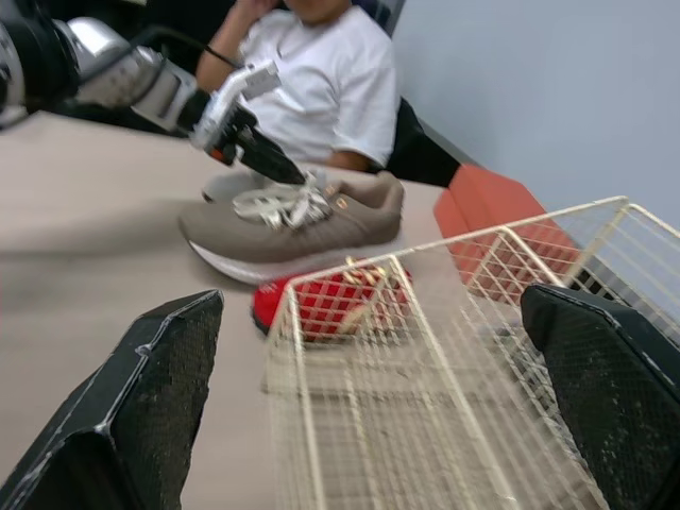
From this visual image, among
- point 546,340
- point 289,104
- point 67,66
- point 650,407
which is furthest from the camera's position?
point 289,104

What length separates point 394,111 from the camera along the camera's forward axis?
894 millimetres

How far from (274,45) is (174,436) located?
3.275 ft

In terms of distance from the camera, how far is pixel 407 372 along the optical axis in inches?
14.74

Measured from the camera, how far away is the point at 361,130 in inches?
34.58

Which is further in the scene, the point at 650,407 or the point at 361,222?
the point at 361,222

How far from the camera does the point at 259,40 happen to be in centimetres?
93.4

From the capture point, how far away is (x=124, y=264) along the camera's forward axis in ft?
1.252

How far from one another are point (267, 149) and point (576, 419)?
400 millimetres

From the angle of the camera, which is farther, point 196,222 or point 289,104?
point 289,104

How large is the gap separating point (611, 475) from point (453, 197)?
0.613 m

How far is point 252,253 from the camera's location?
0.387 metres

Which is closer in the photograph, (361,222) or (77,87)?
(77,87)

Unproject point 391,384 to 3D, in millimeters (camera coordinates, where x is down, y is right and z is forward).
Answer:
(108, 44, 357)

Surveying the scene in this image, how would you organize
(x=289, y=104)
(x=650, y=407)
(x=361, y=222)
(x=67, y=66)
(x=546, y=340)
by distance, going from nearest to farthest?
(x=650, y=407) → (x=546, y=340) → (x=67, y=66) → (x=361, y=222) → (x=289, y=104)

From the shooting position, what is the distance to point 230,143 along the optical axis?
423mm

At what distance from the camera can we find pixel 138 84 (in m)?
0.359

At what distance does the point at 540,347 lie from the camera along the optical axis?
0.308 feet

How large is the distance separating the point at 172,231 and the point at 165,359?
40.1 centimetres

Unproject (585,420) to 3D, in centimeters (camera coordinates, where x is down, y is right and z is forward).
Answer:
(3.0, 4.6, 7.7)

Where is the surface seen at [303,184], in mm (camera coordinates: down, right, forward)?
(-81, -40, 448)

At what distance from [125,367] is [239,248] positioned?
1.076 ft

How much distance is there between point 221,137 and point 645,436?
41.7 cm
